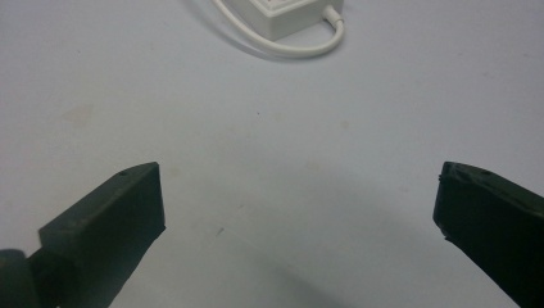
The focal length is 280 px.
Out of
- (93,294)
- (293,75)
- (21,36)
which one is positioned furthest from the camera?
(21,36)

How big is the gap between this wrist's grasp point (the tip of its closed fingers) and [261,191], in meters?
0.061

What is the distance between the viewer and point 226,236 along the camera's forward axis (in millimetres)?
155

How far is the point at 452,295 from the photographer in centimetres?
14.2

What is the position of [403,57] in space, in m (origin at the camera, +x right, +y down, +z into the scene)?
(0.113, -0.083, 0.238)

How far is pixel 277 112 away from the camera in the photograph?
0.203 metres

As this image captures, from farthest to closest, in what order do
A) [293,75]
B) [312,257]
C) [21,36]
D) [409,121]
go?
[21,36] → [293,75] → [409,121] → [312,257]

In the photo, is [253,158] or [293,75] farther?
[293,75]

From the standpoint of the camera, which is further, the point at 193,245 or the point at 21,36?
the point at 21,36

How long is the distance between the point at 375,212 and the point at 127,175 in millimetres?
136

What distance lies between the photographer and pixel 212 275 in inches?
5.69

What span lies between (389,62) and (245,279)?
20.2cm

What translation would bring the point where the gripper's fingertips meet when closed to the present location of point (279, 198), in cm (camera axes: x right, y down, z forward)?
(-0.4, 2.0, 5.5)

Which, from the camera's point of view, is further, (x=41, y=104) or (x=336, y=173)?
(x=41, y=104)

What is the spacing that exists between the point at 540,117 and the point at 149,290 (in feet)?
0.935

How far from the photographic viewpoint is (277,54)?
0.775 ft

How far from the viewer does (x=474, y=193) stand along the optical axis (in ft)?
0.244

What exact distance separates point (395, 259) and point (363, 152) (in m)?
0.069

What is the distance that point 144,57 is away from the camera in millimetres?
234

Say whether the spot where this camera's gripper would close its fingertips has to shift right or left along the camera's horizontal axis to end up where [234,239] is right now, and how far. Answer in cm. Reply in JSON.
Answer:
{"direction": "left", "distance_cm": 3.0}

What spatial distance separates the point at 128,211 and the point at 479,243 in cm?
9.3

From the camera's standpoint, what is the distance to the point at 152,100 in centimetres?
20.7

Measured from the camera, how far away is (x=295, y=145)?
0.188 m

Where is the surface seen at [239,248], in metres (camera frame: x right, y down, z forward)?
(-0.018, 0.052, 0.152)

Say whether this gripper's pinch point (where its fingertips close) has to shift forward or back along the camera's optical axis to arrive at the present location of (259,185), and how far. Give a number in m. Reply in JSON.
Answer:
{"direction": "forward", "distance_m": 0.059}

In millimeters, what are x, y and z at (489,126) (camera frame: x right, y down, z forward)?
(157, -20, 200)

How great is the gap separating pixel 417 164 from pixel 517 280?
0.405 ft
